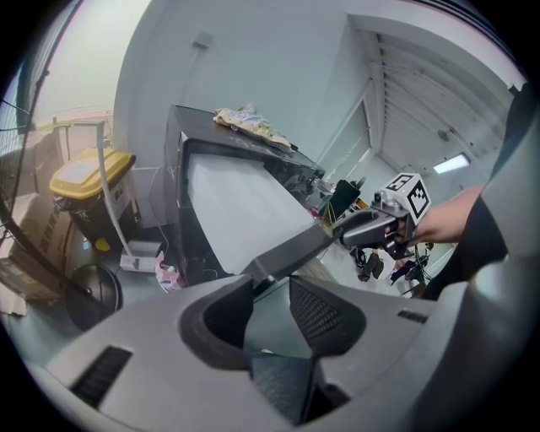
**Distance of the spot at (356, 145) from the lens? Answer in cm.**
297

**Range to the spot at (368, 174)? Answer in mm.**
4387

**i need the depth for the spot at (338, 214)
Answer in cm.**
263

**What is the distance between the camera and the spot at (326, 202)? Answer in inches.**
75

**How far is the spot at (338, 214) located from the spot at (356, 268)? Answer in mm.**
1229

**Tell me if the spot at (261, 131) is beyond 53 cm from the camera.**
no

